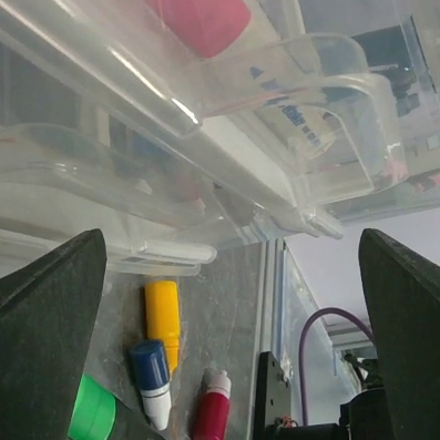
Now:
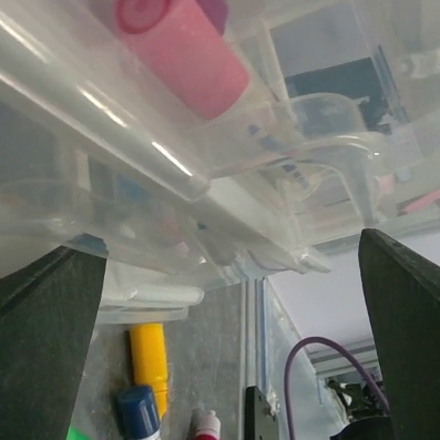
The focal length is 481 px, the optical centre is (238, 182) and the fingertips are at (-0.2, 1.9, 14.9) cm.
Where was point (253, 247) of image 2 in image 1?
[265, 203]
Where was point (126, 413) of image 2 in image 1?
[138, 365]
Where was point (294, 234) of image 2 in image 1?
[303, 193]
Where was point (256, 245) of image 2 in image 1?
[266, 200]
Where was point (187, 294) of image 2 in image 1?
[202, 252]
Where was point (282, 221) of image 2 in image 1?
[291, 178]
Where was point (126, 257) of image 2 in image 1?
[138, 210]
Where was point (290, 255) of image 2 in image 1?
[298, 213]
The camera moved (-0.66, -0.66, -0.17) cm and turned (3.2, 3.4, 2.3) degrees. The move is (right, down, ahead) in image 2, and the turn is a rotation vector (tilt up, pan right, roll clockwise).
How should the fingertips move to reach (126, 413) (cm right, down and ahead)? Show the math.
Match in image 1: (138, 365)
Lens distortion: small
With the camera's turn undone = (138, 365) rotated by (-3.2, -3.4, -2.3) degrees = (113, 404)
Disparity in x = 113 - 126 = -13 px
Pixels from centre = 113 - 238 = -125 px
Depth = (focal length · move right - pixels from centre · move ahead) / disparity = (481 · (-0.66) - (-125) · (-0.17)) / (-13) = (-317.46 - 21.25) / (-13) = -338.71 / (-13) = 26.1 cm
Right of the camera = (x - centre x) · depth / focal length = (126 - 238) · 26.1 / 481 = -6.1 cm
Down from the camera = (y - centre y) · depth / focal length = (413 - 182) · 26.1 / 481 = 12.5 cm
Offset = (right, down, depth) - fingertips = (-6.1, 12.5, 26.1) - (-0.2, 1.9, 14.9) = (-5.9, 10.6, 11.2) cm
If I closed now, would that point be between the fingertips? no
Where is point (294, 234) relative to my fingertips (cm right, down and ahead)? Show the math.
Match in image 1: (303, 193)
Lens distortion: small
With the camera's turn undone = (303, 193) rotated by (-3.2, -3.4, -2.3) degrees = (275, 218)
Disparity in x = 275 - 294 = -19 px
Pixels from centre = 275 - 238 = 37 px
Depth = (focal length · move right - pixels from centre · move ahead) / disparity = (481 · (-0.66) - 37 · (-0.17)) / (-19) = (-317.46 - (-6.29)) / (-19) = -311.17 / (-19) = 16.4 cm
Right of the camera = (x - centre x) · depth / focal length = (294 - 238) · 16.4 / 481 = 1.9 cm
Down from the camera = (y - centre y) · depth / focal length = (234 - 182) · 16.4 / 481 = 1.8 cm
Offset = (right, down, depth) - fingertips = (1.9, 1.8, 16.4) - (-0.2, 1.9, 14.9) = (2.1, -0.1, 1.5) cm
If I closed now, would that point be between the fingertips? maybe
